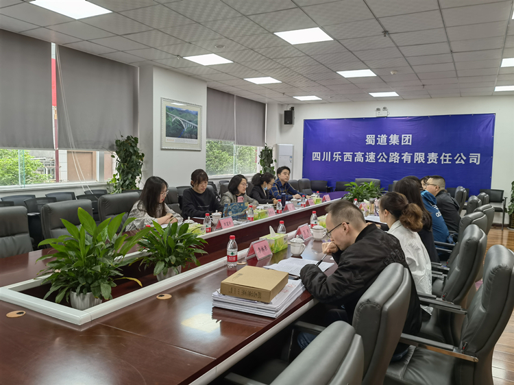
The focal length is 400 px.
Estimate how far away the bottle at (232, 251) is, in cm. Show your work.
Edge pixels: (232, 235), (232, 268)
Real size: about 19.5 cm
Size in the image = 268 - 235 = 33 px
Depth = focal length * real size / size in the image = 400 * 19.5 / 33 = 236.4 cm
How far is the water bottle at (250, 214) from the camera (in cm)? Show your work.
Edge pixels: (250, 204), (250, 221)
Real size: about 16.4 cm
Size in the image = 221 - 204 = 17 px
Depth = focal length * real size / size in the image = 400 * 16.4 / 17 = 385.9 cm
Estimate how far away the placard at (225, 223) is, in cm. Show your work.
Edge pixels: (215, 229), (234, 224)
Real size: about 17.5 cm
Size in the image = sqrt((234 - 215)^2 + (229 - 224)^2) = 20 px
Depth = focal length * real size / size in the image = 400 * 17.5 / 20 = 350.0 cm
